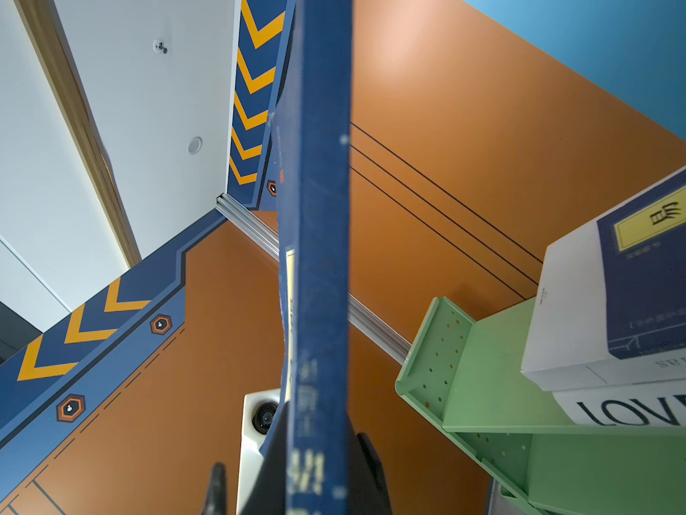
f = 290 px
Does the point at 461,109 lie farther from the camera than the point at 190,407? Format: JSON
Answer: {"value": false}
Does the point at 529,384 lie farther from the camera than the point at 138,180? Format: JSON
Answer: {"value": false}
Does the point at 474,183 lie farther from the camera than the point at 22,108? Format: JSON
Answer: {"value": false}
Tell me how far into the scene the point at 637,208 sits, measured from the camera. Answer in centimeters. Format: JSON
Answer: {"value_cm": 27.0}
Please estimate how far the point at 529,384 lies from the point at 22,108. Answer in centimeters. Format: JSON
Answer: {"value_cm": 189.0}
